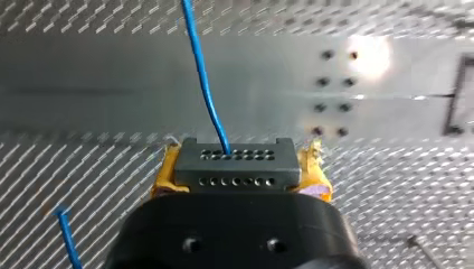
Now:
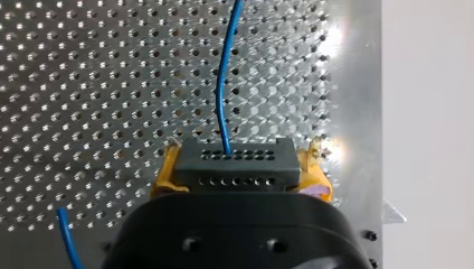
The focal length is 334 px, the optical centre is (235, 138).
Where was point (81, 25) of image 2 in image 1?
out of view
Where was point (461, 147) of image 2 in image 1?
out of view
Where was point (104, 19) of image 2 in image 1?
out of view
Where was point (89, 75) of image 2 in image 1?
out of view
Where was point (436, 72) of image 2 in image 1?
out of view
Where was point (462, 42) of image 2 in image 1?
out of view
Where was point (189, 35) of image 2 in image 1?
out of view
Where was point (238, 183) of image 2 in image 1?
moved
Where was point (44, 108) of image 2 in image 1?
out of view
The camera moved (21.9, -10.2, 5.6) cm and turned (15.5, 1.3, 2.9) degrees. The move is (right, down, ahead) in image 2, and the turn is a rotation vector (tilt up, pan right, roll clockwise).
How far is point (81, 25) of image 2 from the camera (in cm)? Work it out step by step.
In image 1: out of view, so can't triangulate
Depth ~ 33.6 cm
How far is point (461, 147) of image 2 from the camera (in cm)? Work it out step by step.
In image 1: out of view, so can't triangulate
Depth ~ 36.3 cm
